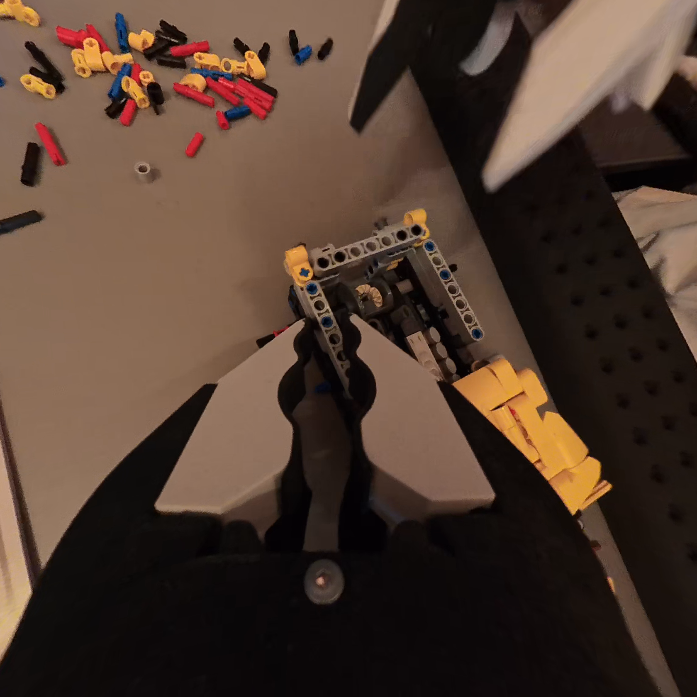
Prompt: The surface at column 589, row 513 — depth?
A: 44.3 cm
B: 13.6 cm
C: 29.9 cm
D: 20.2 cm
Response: D: 20.2 cm

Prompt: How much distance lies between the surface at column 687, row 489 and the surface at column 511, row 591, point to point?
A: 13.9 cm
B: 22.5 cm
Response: B: 22.5 cm

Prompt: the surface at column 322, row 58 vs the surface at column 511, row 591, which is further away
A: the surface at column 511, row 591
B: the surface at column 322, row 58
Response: B: the surface at column 322, row 58

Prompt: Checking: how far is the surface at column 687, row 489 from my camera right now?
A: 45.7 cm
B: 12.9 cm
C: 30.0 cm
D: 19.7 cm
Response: D: 19.7 cm

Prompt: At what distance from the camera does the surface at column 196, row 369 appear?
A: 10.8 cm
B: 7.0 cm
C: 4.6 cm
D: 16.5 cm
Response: D: 16.5 cm

